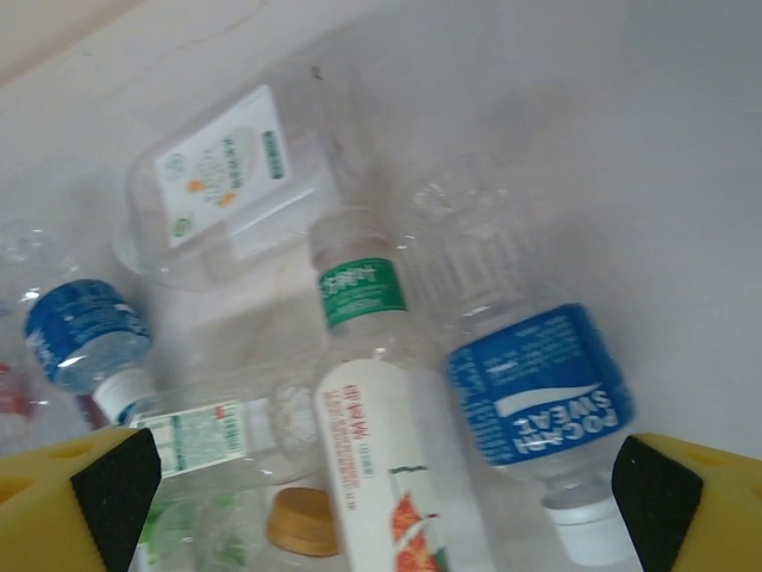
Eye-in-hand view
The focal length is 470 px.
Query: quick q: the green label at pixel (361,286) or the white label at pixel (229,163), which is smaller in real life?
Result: The green label
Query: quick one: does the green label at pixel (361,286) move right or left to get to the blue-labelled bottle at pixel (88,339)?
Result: Left
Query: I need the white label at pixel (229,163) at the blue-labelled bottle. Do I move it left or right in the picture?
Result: Left
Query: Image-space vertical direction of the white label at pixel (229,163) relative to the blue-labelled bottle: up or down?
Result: Up
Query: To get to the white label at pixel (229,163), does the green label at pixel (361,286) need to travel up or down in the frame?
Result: Up
